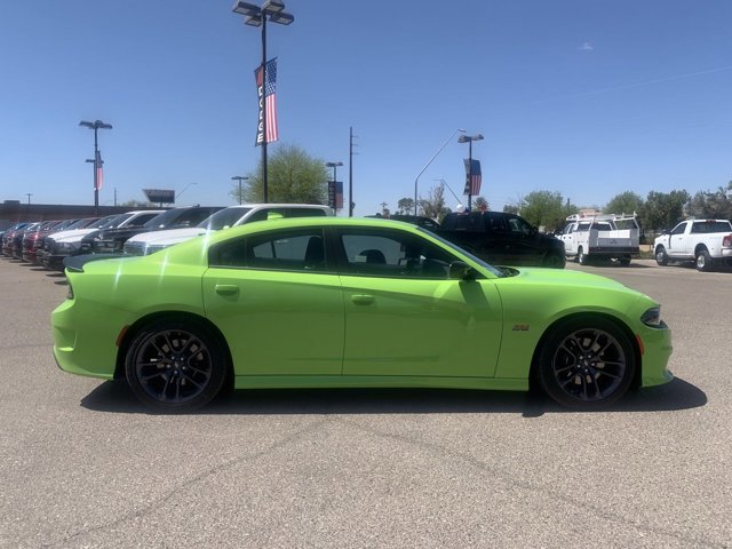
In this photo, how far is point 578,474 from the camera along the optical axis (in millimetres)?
3568

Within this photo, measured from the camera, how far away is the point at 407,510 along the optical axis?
3.13 meters

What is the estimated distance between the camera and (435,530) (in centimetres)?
295

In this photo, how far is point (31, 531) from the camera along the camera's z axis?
9.61 feet

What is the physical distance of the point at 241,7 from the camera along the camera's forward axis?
15.8 metres

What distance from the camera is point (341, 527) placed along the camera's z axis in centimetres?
297

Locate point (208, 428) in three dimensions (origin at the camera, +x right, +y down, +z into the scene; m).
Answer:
(-1.12, 1.10, 4.27)

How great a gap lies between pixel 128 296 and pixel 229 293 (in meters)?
0.76

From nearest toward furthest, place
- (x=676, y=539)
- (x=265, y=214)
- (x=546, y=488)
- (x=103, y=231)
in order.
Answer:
(x=676, y=539), (x=546, y=488), (x=265, y=214), (x=103, y=231)

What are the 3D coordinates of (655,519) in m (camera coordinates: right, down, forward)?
(1.48, 1.25, 3.05)

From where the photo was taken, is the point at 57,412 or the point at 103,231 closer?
the point at 57,412

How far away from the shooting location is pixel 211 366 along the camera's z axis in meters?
4.55

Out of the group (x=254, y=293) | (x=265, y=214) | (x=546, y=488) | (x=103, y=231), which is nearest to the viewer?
(x=546, y=488)

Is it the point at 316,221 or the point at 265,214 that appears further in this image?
the point at 265,214

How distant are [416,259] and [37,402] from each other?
3312 millimetres

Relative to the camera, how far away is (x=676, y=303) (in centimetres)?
1100

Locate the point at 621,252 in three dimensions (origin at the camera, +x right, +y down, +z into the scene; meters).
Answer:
(10.00, -0.87, 23.36)

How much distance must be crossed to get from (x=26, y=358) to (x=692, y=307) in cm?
1023

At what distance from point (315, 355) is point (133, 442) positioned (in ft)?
4.56

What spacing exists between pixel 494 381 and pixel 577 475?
45.6 inches

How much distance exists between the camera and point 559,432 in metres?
4.20

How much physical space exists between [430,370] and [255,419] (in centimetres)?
137

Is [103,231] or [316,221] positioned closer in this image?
[316,221]
